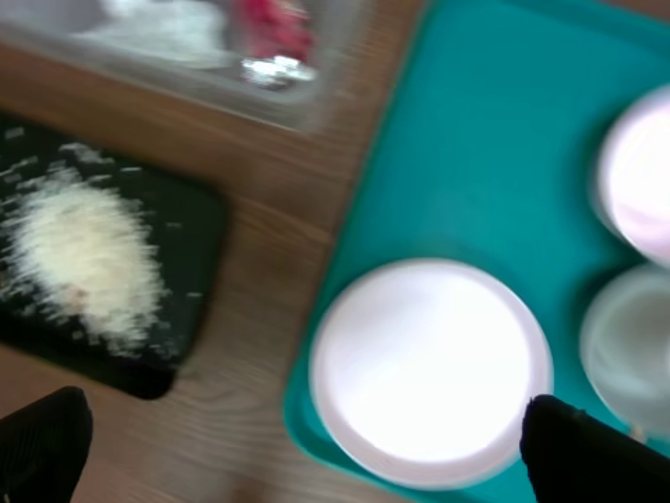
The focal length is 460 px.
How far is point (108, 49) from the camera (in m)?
0.375
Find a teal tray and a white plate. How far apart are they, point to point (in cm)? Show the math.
Teal tray: pixel (532, 69), depth ≈ 35.1 cm
White plate: pixel (433, 361), depth ≈ 37.9 cm
Gap across the image ≈ 24.4 cm
Depth gap = 37.9 − 35.1 = 2.8 cm
Total distance = √(gap across the image² + depth gap²) = √(24.4² + 2.8²) = 24.6 cm
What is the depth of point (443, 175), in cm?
36.5
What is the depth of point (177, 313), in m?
0.397
